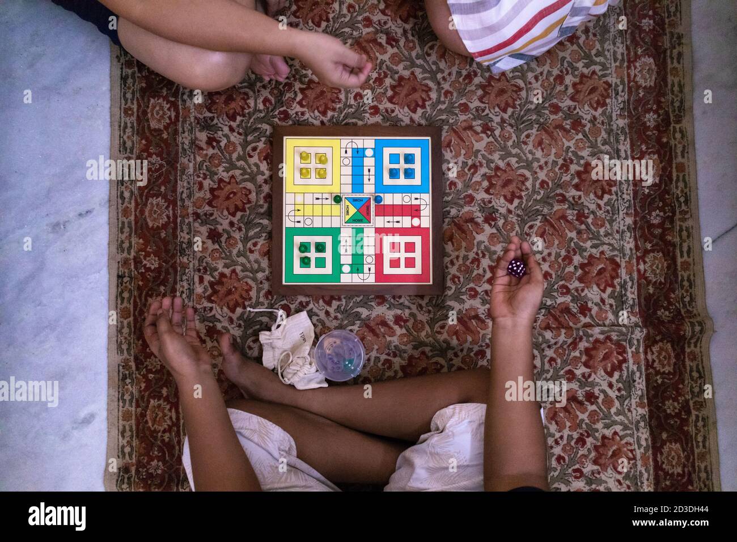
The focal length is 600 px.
To fit around the white cloth drawstring pouch, the fingers should spread 10 cm.
The real-world length of the white shorts @ 412,471 comes to approximately 48 cm.
The white shorts @ 412,471 is at a depth of 95 cm.
Based on the photo, the length of the white cloth drawstring pouch is estimated at 16 cm.
